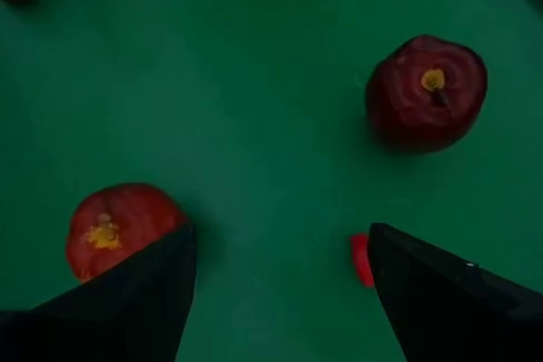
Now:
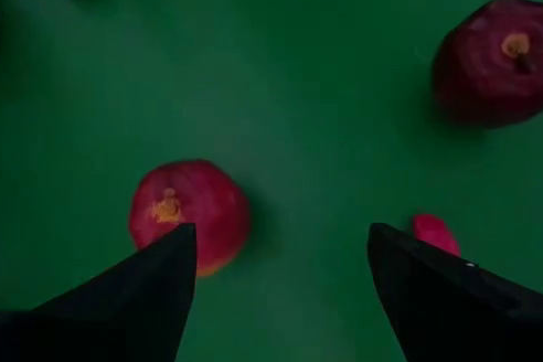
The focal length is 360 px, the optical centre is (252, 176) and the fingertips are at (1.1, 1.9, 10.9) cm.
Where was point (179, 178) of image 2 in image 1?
[118, 202]
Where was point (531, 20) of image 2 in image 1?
[445, 58]
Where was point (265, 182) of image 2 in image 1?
[210, 203]
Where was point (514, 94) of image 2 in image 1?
[432, 124]
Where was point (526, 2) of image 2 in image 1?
[441, 42]
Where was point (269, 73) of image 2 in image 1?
[215, 93]
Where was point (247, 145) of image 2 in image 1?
[193, 166]
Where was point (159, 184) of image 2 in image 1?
[97, 209]
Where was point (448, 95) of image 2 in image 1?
[378, 122]
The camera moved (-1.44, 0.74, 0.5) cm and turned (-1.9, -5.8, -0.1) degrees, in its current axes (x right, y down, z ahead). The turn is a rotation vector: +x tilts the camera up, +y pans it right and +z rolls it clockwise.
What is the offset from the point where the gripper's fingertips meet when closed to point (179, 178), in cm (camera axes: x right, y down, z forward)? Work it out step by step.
In image 1: (118, 202)
Lens distortion: small
Without the rotation = (118, 202) rotated by (1.9, 5.8, 0.1) degrees = (158, 189)
Disparity in x = 158 - 179 = -21 px
Pixels from centre = 158 - 252 = -94 px
Depth = (focal length * move right - pixels from centre * move ahead) / disparity = (360 * (-1.44) - (-94) * 0.5) / (-21) = (-518.4 - (-47)) / (-21) = -471.4 / (-21) = 22.4 cm
Right of the camera = (x - centre x) * depth / focal length = (179 - 252) * 22.4 / 360 = -4.5 cm
Down from the camera = (y - centre y) * depth / focal length = (178 - 176) * 22.4 / 360 = 0.1 cm
From the fingertips = (right, down, depth) - fingertips = (-4.5, 0.1, 22.4) - (1.1, 1.9, 10.9) = (-5.6, -1.8, 11.5) cm
Would the fingertips close on that exact spot? no
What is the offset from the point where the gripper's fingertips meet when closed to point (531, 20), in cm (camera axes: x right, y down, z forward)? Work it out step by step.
In image 1: (445, 58)
Lens distortion: small
Without the rotation = (445, 58) rotated by (1.9, 5.8, 0.1) degrees = (498, 37)
Disparity in x = 498 - 531 = -33 px
Pixels from centre = 498 - 252 = 246 px
Depth = (focal length * move right - pixels from centre * move ahead) / disparity = (360 * (-1.44) - 246 * 0.5) / (-33) = (-518.4 - 123) / (-33) = -641.4 / (-33) = 19.4 cm
Right of the camera: about 15.3 cm
Down from the camera: about -8.5 cm
From the fingertips = (right, down, depth) - fingertips = (15.3, -8.5, 19.4) - (1.1, 1.9, 10.9) = (14.2, -10.4, 8.5) cm
Would the fingertips close on that exact spot? no
